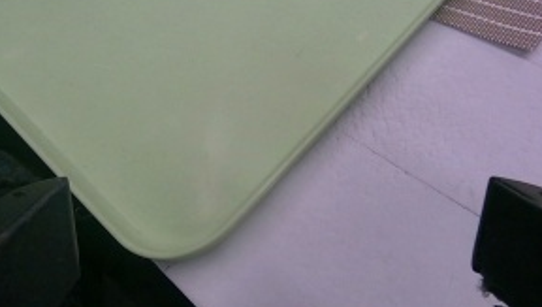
Q1. Pick the nearer of the spot at (388,226) and the spot at (403,85).
A1. the spot at (388,226)

Q2. The spot at (435,27) — depth? Measure in m. Roughly is fine.
A2. about 0.24 meters

Q3. Along the viewing direction, how far away is the spot at (206,217)? Measure in m. Roughly is fine.
A3. about 0.19 meters

Q4. Estimate the distance from the camera to the spot at (239,206). Measure in m. Roughly is fine.
A4. about 0.19 meters

Q5. How far apart are the spot at (471,198) and the spot at (403,85) in real space, point to point? Measure in m. Roughly is fine.
A5. about 0.07 meters

